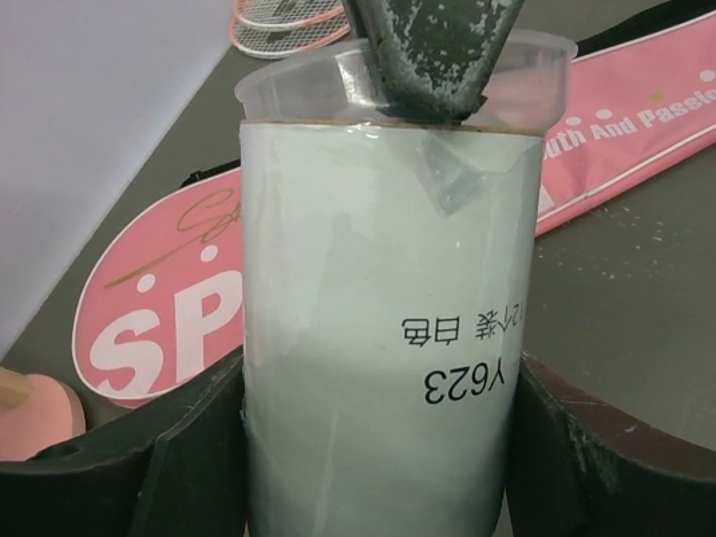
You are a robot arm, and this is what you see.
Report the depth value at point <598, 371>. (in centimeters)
32.6
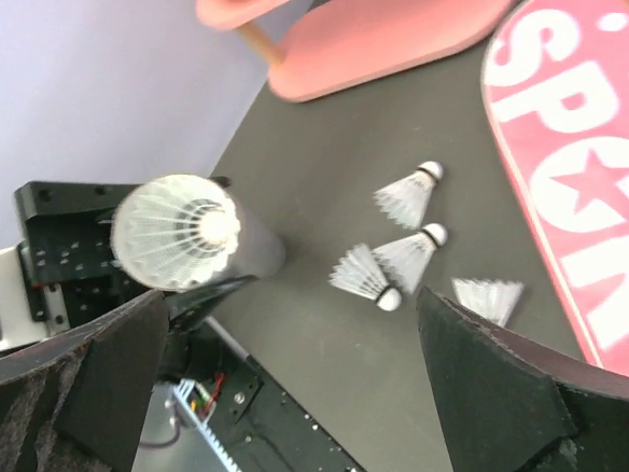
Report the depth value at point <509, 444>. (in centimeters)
8.6
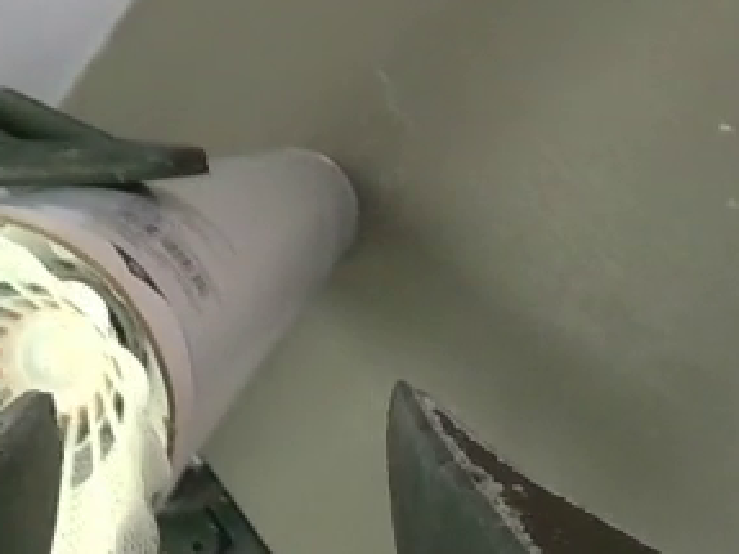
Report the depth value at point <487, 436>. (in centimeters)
45.9
